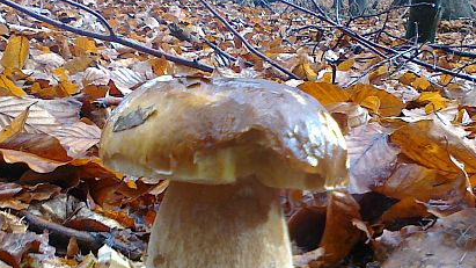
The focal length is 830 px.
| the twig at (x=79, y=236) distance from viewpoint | 0.461 m |
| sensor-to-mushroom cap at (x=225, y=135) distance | 0.309 m |
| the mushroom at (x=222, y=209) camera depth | 0.356 m |
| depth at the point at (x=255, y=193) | 0.357 m |
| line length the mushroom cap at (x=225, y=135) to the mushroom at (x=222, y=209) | 0.054 m |
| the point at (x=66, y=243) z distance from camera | 0.469 m |
